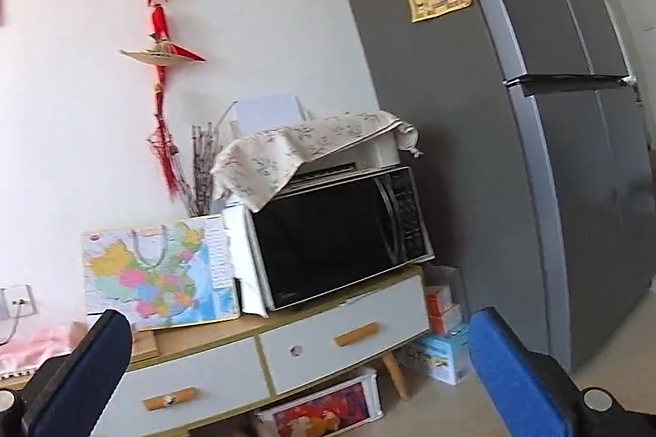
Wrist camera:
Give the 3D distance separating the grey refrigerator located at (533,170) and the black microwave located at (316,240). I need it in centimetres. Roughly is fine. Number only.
55

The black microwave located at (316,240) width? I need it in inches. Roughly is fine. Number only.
10

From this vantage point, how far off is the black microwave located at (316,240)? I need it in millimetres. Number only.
953

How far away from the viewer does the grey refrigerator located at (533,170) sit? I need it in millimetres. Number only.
898

